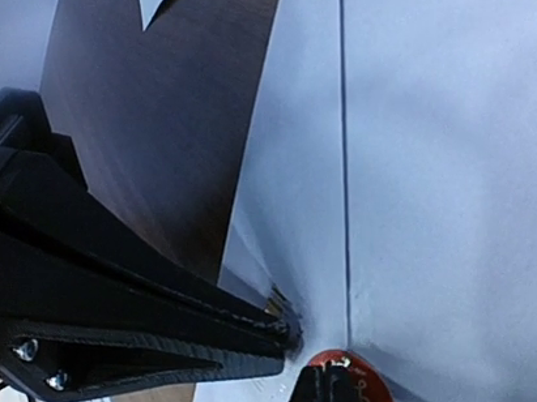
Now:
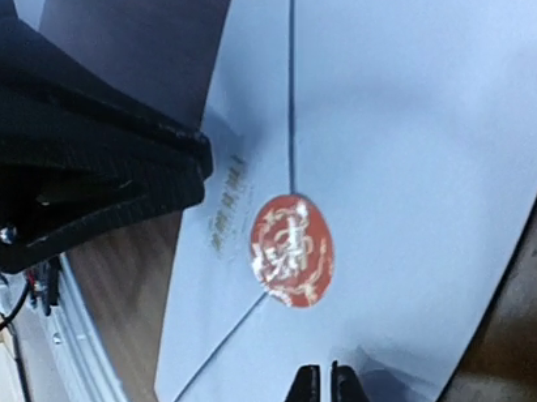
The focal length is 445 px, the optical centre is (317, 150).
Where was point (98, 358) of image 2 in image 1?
out of view
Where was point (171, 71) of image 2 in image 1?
[187, 161]
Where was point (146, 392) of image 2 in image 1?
out of view
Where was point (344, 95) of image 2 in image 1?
[409, 254]
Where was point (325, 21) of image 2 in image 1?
[385, 152]
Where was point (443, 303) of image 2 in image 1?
out of view
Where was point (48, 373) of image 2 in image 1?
out of view
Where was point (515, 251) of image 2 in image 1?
out of view
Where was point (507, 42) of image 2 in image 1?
out of view
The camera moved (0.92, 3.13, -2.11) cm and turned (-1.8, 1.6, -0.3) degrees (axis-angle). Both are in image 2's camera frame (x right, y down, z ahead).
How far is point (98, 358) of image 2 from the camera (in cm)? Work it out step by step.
In image 1: out of view, so can't triangulate
Depth by eye ≈ 24.2 cm
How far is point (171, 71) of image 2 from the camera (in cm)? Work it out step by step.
In image 1: (187, 161)
Lens distortion: too large to triangulate
Depth by eye ≈ 17.2 cm
